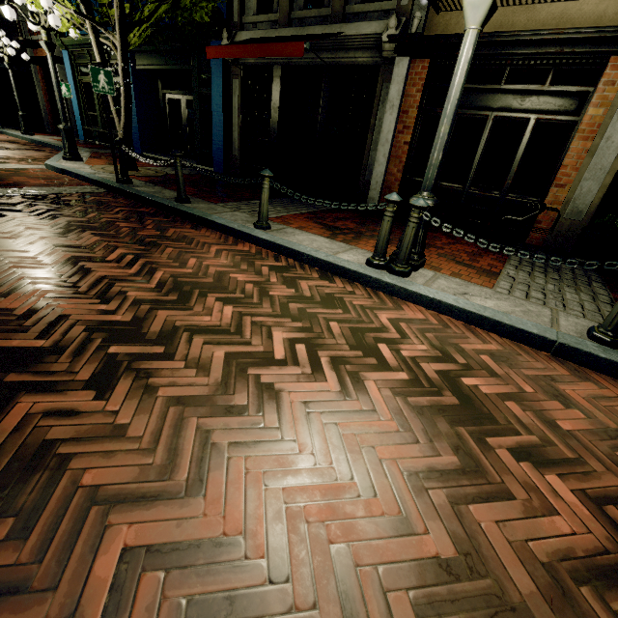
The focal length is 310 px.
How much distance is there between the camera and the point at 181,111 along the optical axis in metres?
12.4

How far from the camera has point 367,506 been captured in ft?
4.58

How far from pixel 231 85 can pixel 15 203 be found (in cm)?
727

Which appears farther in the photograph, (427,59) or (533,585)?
(427,59)

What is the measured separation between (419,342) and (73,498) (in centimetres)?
245

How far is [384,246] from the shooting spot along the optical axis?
3.72 metres

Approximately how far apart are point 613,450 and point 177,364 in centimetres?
279

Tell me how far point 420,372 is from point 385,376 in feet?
0.99

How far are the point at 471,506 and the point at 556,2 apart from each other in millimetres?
8113

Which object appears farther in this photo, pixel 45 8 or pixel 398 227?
pixel 45 8

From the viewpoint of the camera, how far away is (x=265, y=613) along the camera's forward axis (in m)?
1.04

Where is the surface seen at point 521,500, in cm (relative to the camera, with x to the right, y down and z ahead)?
(105, 94, 152)

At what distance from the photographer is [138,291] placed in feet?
9.48

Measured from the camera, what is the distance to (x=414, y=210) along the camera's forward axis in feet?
11.2

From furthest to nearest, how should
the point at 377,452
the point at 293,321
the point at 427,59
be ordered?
1. the point at 427,59
2. the point at 293,321
3. the point at 377,452

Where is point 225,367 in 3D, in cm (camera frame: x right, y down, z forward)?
(-57, 40, 211)

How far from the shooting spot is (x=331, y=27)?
7.16m

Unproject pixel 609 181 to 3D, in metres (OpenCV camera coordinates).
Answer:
(5.23, -2.23, 5.38)

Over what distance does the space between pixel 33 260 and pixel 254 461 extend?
331 centimetres

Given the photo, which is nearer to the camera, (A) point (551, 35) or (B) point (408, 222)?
(B) point (408, 222)

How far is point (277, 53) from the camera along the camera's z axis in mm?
6527

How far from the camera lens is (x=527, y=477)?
164 centimetres

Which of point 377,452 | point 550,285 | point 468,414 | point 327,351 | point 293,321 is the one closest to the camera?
point 377,452
